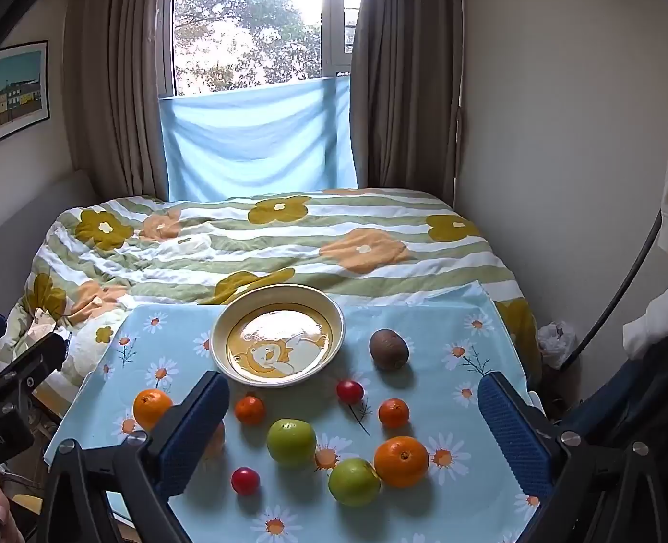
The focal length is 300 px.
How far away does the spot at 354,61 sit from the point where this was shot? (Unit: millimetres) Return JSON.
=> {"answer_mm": 1167}
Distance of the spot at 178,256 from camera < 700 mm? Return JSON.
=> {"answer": false}
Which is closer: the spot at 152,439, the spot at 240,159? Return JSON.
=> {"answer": "spot at 152,439"}
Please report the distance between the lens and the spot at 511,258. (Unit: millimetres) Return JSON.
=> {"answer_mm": 1020}
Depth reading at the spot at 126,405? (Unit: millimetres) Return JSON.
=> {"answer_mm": 327}
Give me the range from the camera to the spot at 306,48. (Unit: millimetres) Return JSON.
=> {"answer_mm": 1267}
